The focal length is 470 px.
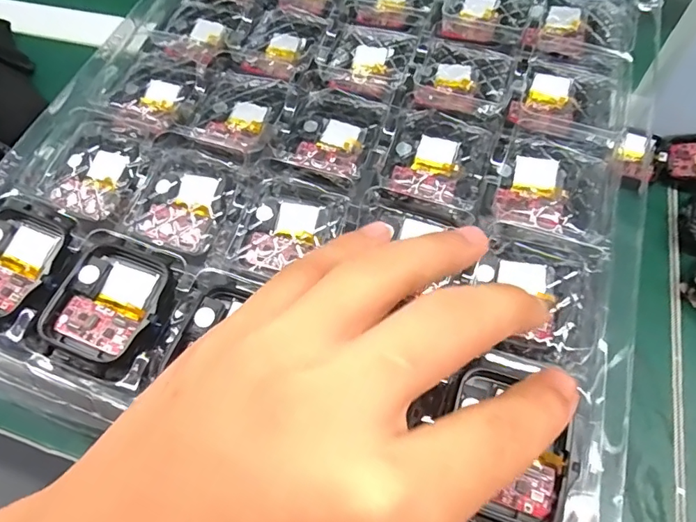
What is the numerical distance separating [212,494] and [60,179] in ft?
0.60

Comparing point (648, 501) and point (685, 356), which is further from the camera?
point (685, 356)

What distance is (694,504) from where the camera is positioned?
0.24m

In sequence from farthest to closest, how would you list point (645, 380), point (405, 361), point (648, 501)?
point (645, 380) > point (648, 501) > point (405, 361)

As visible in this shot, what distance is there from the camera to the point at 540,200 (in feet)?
0.71

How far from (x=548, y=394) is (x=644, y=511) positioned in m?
0.15

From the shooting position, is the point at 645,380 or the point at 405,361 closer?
the point at 405,361

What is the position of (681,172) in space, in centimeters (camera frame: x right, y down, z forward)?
(21.6, -5.8, 31.3)

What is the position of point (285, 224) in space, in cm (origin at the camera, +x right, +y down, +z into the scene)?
(-2.9, -1.7, 21.2)

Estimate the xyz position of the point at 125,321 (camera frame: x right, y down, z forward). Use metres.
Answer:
(-0.083, 0.022, 0.173)

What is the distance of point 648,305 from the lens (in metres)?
0.28

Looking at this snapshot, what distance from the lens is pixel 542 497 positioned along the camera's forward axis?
14.6 cm

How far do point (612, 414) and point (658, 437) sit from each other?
2.3cm

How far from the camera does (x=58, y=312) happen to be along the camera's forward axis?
0.569ft

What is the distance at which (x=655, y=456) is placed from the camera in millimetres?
245

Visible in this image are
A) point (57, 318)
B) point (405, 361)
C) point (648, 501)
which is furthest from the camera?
point (648, 501)

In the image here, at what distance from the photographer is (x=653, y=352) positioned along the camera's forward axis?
0.27m

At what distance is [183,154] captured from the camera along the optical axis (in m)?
0.22

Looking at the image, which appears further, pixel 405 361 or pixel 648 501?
pixel 648 501

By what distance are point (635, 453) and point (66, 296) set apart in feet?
0.90

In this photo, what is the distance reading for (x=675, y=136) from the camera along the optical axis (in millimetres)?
322

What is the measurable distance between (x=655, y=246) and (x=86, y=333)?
31.6 centimetres

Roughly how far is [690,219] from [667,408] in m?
0.12
